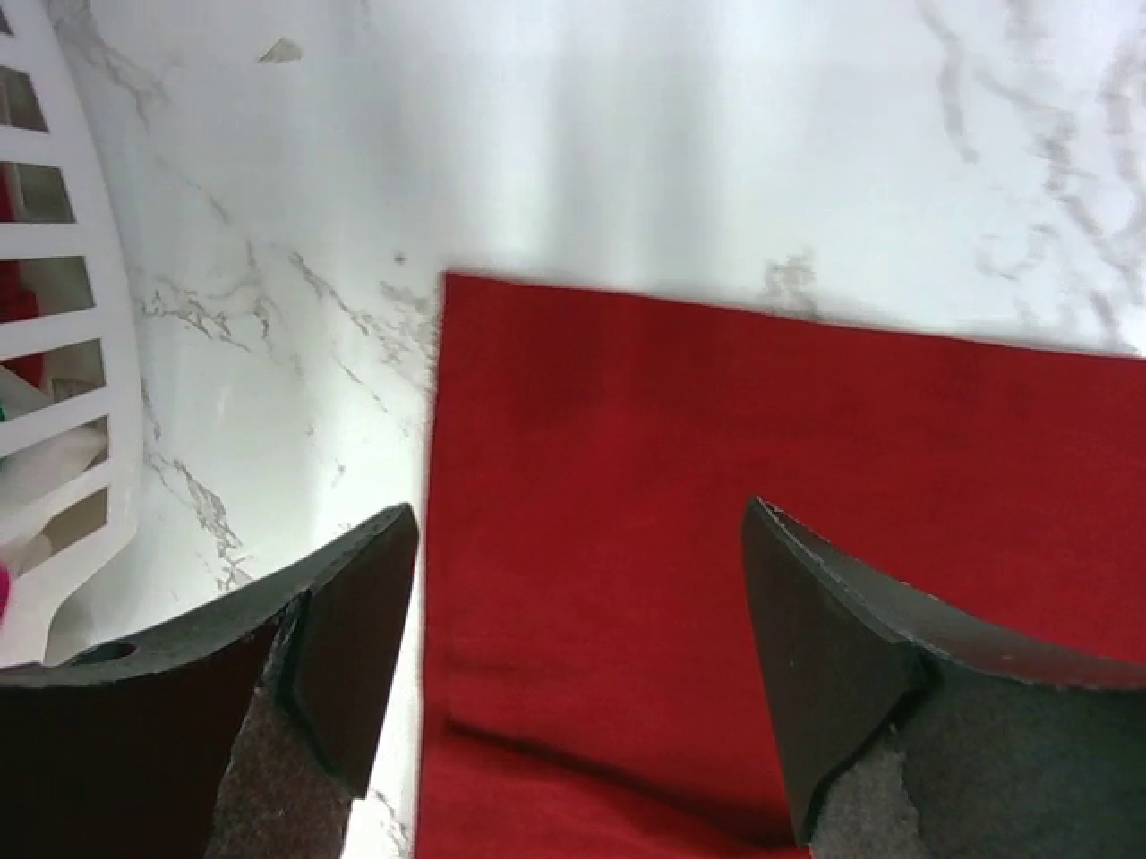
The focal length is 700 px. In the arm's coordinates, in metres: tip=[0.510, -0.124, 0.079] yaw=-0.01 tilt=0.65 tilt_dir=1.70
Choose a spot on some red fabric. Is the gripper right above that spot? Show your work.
Red fabric: pixel (611, 428)
Going straight down, the gripper lands at: (600, 447)
Offset right in the image: about 0.003 m
Offset up in the image: about 0.006 m
Image right, in the arm's axes = (cos(yaw), sin(yaw)) = (cos(-0.01), sin(-0.01)) = (1.000, -0.010)
Image up, in the arm's axes = (-sin(yaw), cos(yaw)) = (0.010, 1.000)
Move = offset right * image right + offset up * image up = 0.003 * (1.000, -0.010) + 0.006 * (0.010, 1.000) = (0.003, 0.006) m
Target = tip + move = (0.510, -0.124) + (0.003, 0.006) = (0.513, -0.118) m
Length of the move = sqrt(0.003^2 + 0.006^2) = 0.007 m
Lined up (within 0.02 m)? 0.007 < 0.02, so yes
